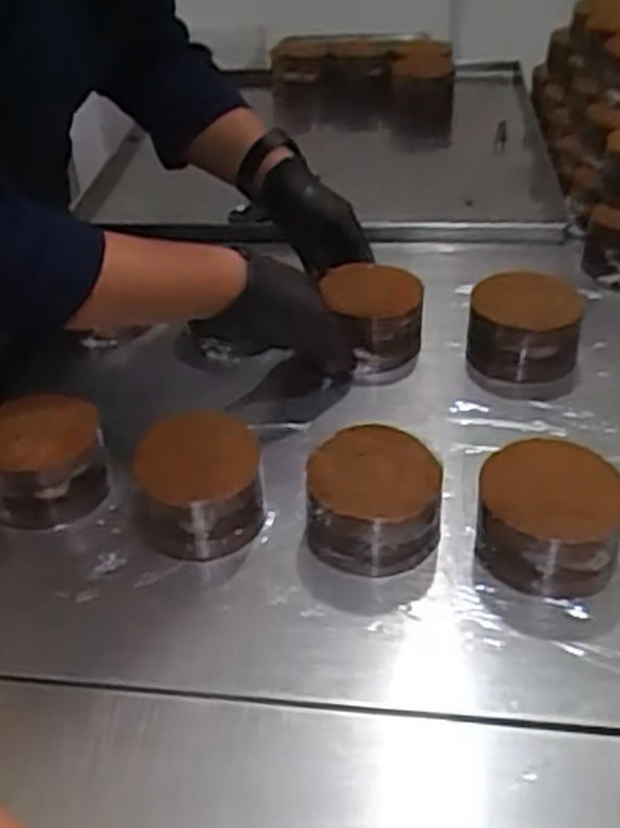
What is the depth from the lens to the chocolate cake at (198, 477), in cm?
68.7
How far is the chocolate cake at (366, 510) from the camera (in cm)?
67.1
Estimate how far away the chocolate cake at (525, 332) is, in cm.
84.1
